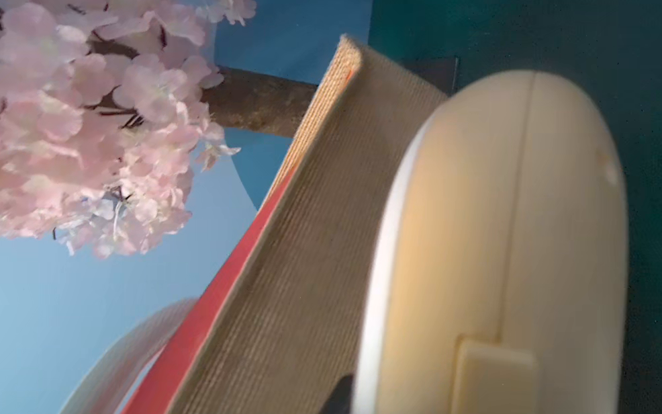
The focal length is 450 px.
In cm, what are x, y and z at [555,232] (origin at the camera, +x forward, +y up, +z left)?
(6.1, -0.4, -3.3)

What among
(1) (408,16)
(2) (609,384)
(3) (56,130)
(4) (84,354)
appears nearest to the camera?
(2) (609,384)

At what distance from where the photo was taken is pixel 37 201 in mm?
385

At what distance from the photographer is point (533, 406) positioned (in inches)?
2.32

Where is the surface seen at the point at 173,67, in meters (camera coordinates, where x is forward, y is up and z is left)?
(0.386, 0.103, 0.118)

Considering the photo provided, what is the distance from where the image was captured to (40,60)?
1.055 ft

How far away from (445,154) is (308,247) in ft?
0.445

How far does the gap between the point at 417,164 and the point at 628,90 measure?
9.53 inches

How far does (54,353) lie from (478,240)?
0.778 meters

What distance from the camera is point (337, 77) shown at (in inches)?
9.70

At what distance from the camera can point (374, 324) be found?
0.072m

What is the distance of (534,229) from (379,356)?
2.9cm

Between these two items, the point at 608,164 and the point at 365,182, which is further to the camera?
the point at 365,182

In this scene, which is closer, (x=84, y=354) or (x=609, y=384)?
(x=609, y=384)

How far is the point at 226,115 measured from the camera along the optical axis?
0.424m

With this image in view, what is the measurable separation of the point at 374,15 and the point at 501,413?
651 millimetres

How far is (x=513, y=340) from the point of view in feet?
0.197

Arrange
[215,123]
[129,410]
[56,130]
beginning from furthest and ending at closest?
[215,123], [56,130], [129,410]

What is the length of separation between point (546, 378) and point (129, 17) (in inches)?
15.48

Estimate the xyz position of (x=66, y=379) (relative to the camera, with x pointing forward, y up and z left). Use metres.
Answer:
(0.738, -0.211, 0.339)

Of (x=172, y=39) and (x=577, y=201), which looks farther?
(x=172, y=39)

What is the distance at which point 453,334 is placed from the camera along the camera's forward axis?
64 mm

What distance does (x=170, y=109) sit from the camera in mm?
377
